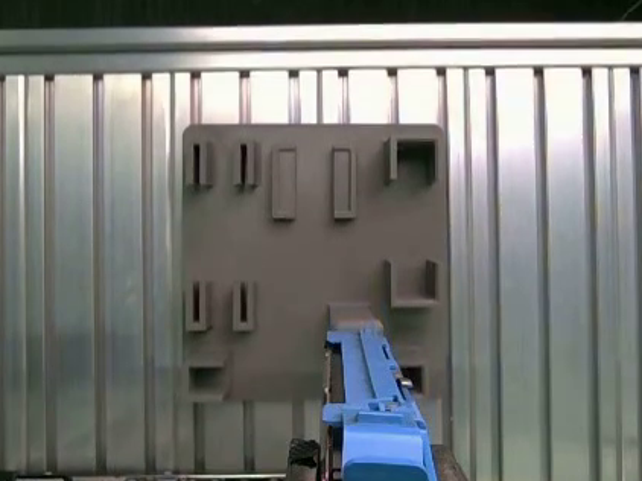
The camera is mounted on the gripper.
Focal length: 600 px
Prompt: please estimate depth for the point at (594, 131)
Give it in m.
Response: 0.481 m

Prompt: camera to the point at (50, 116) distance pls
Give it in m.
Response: 0.485 m

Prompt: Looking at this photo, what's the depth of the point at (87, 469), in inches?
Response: 19.4 in

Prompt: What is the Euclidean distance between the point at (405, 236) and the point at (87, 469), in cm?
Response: 31.5 cm

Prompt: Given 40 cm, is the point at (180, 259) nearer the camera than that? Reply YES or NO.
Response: NO

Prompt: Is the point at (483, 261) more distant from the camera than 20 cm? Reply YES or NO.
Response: YES

